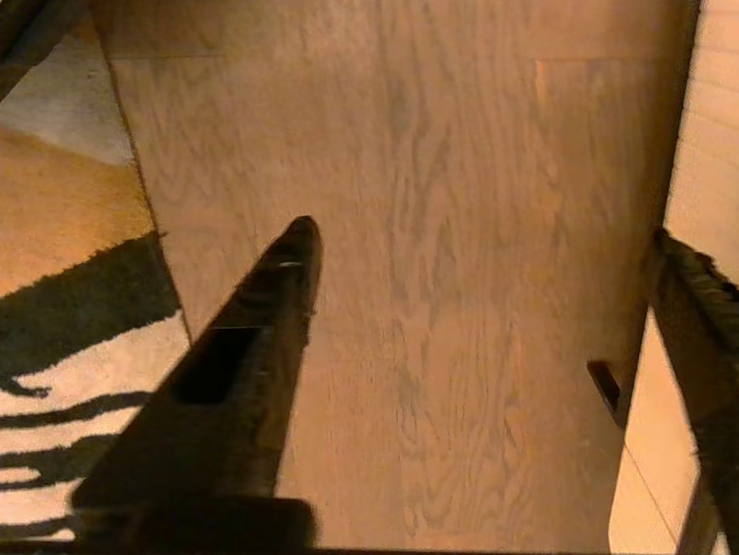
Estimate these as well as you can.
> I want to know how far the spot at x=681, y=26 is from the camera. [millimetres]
445 mm
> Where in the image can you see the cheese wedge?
I'd need a view that shows the cheese wedge, and this one doesn't.
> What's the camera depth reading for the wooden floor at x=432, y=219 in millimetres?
542 mm
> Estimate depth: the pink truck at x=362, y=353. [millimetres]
I don't see a pink truck.
